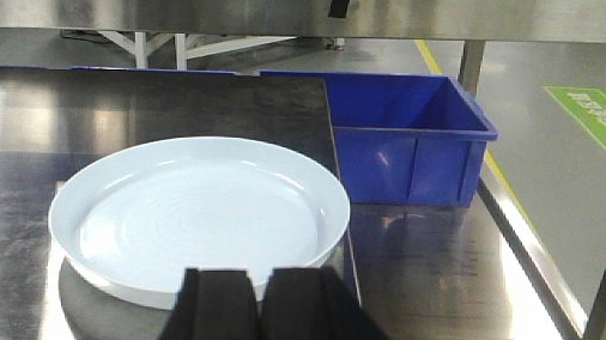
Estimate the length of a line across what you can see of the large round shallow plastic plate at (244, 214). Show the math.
True size ≈ 17.5 cm
Opposite edges: (53, 237), (349, 202)
Apparent size = √((349 − 53)² + (237 − 202)²) = 298 px
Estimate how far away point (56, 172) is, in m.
0.445
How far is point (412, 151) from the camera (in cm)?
111.7
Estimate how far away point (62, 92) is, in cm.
59.1
